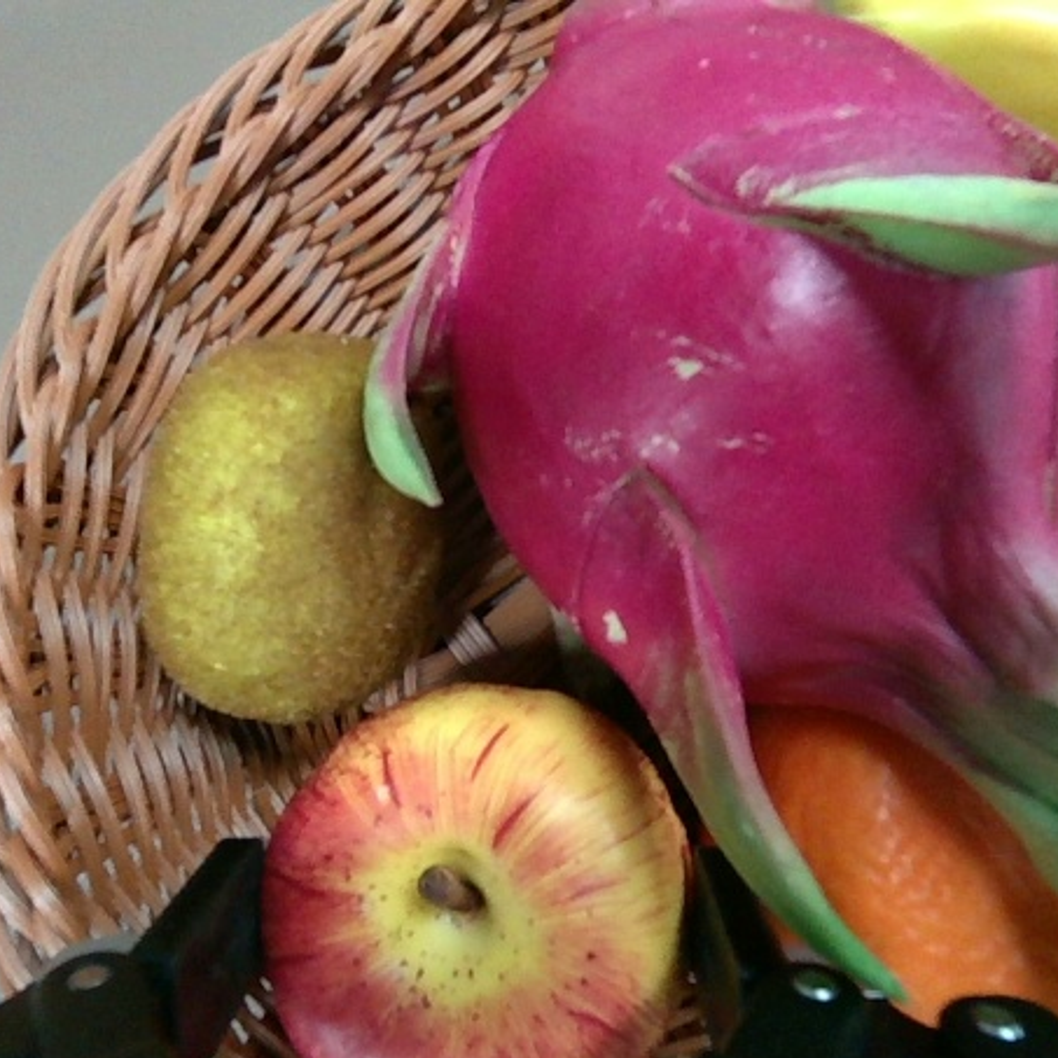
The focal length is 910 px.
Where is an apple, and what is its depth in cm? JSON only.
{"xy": [470, 898], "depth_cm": 13.7}
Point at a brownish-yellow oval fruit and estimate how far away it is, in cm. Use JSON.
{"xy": [283, 526], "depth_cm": 14.1}
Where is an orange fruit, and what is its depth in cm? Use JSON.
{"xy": [926, 853], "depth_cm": 13.2}
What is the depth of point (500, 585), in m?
0.20
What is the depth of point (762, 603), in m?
0.12
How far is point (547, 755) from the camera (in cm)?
13.9
